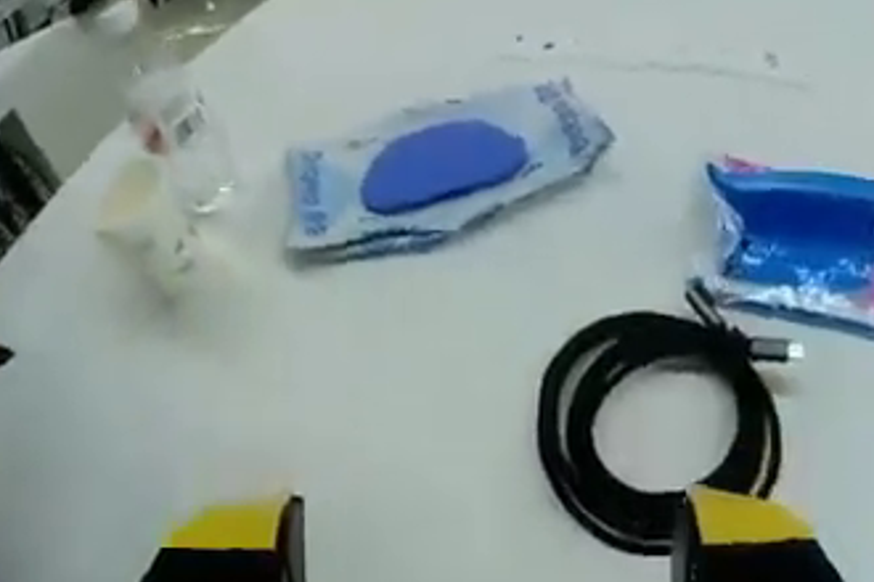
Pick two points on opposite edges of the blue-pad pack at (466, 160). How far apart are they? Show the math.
Physical span ≈ 20.9 cm
Edge pixels: (293, 221), (598, 115)
Span in the image = √((598 - 293)² + (221 - 115)²) = 323 px
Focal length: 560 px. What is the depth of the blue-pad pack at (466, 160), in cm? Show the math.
Distance from the camera = focal length × physical span / span in the image = 560 × 20.9 / 323 = 36.2 cm
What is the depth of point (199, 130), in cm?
36.8
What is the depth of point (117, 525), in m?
0.24
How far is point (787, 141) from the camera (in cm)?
33.8
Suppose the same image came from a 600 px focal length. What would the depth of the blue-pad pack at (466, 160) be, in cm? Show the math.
Distance from the camera = focal length × physical span / span in the image = 600 × 20.9 / 323 = 38.8 cm
